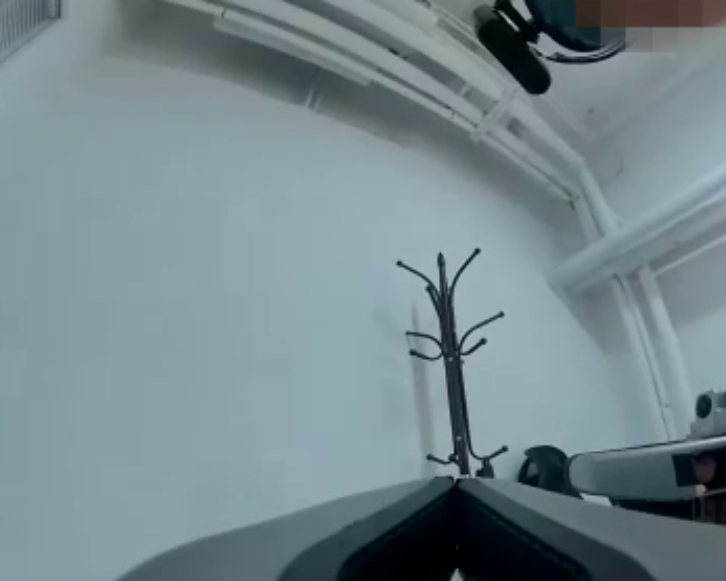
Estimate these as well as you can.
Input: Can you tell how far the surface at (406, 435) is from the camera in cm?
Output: About 97 cm.
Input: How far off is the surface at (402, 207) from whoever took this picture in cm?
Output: About 149 cm from the camera.
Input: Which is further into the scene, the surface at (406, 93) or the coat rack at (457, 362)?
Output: The surface at (406, 93) is the farther one.
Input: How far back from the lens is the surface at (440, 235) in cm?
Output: I'd estimate 151 cm.
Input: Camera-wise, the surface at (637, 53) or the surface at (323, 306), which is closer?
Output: The nearer one is the surface at (323, 306).
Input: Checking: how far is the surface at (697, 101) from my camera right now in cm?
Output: Roughly 122 cm from the viewpoint.
